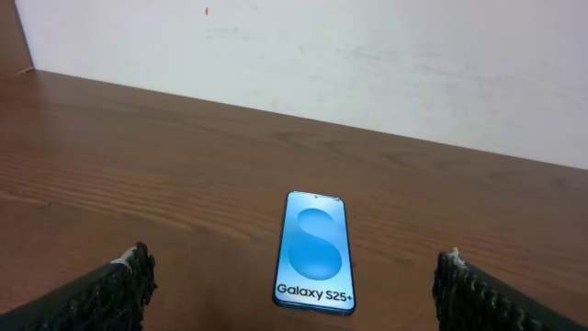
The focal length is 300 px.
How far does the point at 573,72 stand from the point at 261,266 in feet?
2.158

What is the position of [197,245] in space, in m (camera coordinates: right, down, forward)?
(-0.100, 0.080, 0.302)

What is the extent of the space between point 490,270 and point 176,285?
1.101 ft

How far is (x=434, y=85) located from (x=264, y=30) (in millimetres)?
335

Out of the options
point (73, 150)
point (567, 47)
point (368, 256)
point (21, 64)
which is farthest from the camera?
point (21, 64)

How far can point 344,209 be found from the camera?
1.234ft

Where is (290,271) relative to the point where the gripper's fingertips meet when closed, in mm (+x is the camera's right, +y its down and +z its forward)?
(-5, 67, 188)

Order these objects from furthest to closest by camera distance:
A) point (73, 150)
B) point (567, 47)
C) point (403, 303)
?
point (567, 47)
point (73, 150)
point (403, 303)

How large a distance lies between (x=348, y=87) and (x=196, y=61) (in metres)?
0.297

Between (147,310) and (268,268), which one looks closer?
(147,310)

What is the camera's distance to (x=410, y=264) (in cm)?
32.8

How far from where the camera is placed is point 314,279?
11.06 inches

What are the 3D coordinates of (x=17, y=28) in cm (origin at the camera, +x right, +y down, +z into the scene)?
(-51.9, -25.6, 55.2)

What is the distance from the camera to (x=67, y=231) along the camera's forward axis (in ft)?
0.951

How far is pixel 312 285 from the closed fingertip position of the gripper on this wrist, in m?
0.196

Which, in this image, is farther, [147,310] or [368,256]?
[368,256]

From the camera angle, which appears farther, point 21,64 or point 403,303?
point 21,64

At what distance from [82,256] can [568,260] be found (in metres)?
0.552

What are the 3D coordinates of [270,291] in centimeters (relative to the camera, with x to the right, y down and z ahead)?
(-2.4, 11.5, 27.1)

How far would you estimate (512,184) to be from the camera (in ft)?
1.721

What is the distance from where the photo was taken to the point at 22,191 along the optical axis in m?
0.323

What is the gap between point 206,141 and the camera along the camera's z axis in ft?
1.569

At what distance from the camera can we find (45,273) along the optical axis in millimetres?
250

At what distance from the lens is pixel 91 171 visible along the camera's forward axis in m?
0.369

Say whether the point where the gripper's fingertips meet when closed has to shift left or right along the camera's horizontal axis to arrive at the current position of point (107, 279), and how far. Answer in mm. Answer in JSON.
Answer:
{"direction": "left", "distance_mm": 48}

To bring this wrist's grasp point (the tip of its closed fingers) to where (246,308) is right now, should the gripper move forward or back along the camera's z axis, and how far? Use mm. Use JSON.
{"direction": "forward", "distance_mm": 159}

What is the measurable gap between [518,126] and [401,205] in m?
0.383
